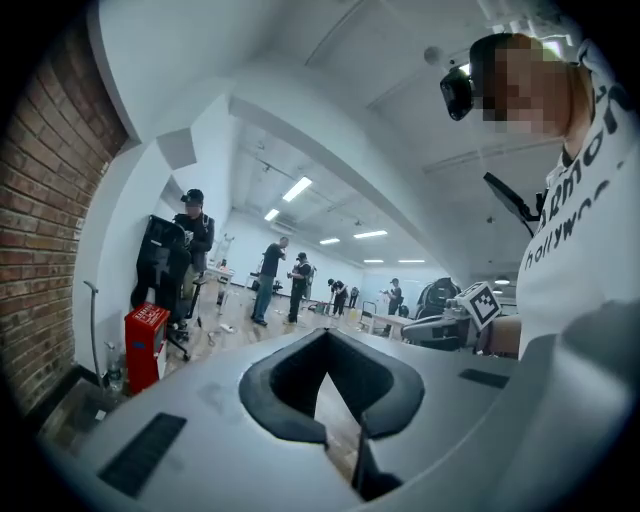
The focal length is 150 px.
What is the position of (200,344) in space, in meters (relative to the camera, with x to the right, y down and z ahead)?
(-1.356, 0.979, 1.264)

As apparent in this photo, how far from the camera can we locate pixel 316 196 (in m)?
4.191

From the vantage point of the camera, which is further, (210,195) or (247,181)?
(247,181)

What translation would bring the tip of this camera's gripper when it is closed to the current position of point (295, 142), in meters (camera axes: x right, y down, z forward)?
(-0.258, -1.090, 1.065)

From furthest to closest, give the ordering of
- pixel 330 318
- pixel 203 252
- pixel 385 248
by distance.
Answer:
pixel 385 248 → pixel 330 318 → pixel 203 252

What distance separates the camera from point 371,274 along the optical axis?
6099 millimetres

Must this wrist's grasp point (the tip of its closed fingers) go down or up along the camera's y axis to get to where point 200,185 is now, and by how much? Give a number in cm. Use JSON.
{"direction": "up", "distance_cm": 100.1}

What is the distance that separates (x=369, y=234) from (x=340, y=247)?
5.179 feet

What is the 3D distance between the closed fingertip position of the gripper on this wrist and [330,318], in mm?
4970

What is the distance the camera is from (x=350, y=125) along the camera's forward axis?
1.385 metres

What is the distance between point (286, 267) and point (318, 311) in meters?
2.011

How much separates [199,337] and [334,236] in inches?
216.32

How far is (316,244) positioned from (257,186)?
304.6 centimetres

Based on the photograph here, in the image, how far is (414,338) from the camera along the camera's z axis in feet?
0.788

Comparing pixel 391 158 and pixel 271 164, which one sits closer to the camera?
pixel 391 158

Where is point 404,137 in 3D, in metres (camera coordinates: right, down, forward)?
(1.286, -1.883, 1.858)

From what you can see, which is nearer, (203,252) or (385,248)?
(203,252)

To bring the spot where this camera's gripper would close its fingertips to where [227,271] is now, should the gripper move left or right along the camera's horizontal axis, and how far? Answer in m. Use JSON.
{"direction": "left", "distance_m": 1.877}

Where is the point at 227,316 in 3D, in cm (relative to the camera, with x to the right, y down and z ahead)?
(-173.5, 109.6, 238.3)

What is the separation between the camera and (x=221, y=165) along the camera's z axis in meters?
2.027

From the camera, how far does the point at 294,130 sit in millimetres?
1045

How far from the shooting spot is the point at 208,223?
137.6 cm

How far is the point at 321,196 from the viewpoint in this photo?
4.135 metres

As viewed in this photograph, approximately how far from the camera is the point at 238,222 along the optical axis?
538.0 centimetres

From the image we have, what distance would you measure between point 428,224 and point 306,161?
265.1 centimetres

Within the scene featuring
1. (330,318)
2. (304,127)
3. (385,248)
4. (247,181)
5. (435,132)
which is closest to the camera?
(304,127)

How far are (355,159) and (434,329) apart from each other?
5.396 feet
